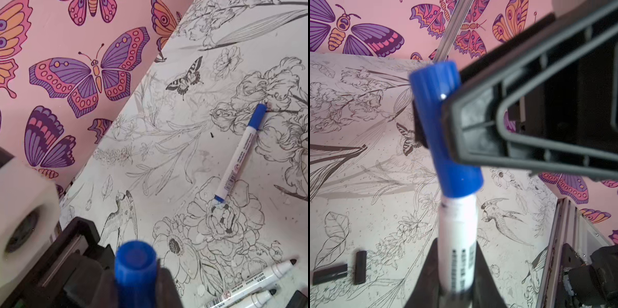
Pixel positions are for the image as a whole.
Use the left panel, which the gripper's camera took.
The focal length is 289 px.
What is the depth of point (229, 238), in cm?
35.5
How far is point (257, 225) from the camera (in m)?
0.34
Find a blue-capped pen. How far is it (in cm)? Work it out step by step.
Pixel: (240, 150)
Opposite edges: (216, 205), (264, 104)
Size in the image = √((264 - 216)² + (205 - 104)²) = 112 px
Actual size ≈ 14.3 cm
Depth = focal length · actual size / size in the image = 289 · 14.3 / 112 = 36.9 cm
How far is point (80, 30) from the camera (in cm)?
64.7
